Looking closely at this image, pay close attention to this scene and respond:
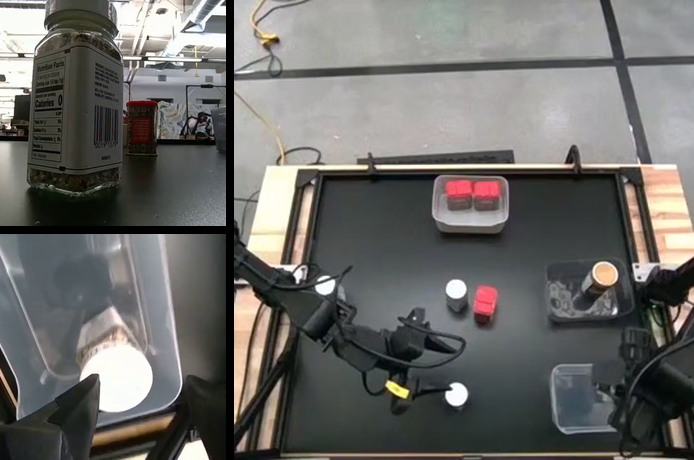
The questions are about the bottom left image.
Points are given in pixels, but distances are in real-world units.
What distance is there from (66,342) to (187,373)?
164mm

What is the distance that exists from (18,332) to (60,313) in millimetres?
51

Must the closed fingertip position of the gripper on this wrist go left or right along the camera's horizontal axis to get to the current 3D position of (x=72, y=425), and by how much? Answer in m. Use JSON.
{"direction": "left", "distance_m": 0.029}

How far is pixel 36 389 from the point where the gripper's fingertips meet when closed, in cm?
14.1

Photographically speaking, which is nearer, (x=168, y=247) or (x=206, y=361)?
(x=168, y=247)

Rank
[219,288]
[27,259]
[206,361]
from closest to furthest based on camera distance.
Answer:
[27,259] → [219,288] → [206,361]

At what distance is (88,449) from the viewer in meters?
0.087

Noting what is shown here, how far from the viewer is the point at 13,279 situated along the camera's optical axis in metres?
0.215

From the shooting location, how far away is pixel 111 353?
0.472 feet

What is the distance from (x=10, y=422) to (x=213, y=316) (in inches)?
10.98

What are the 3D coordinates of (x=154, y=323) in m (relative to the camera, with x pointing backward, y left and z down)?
(-0.243, -0.050, -0.028)

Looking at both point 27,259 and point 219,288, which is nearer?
point 27,259

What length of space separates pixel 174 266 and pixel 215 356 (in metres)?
0.129

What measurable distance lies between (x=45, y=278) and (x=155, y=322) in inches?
5.14

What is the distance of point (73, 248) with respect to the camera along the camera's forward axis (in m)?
0.209

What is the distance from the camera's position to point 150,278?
0.224 metres

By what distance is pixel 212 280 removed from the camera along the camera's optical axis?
0.752 ft

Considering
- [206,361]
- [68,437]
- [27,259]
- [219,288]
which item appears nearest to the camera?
[68,437]

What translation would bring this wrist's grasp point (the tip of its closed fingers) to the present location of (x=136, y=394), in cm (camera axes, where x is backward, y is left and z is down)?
(-4.2, -0.1, 1.5)

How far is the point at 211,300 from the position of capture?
237 mm

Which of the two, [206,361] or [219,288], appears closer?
[219,288]

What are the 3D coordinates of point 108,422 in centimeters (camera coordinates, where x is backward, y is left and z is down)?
(-28.4, 0.6, 10.5)

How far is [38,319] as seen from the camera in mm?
232

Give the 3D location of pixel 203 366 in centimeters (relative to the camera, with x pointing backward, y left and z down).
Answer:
(-26.9, -12.1, 2.7)

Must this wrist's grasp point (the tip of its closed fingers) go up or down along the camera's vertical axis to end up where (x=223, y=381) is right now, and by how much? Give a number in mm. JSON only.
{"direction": "down", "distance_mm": 29}

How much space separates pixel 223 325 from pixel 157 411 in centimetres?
14.3

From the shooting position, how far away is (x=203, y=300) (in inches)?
9.34
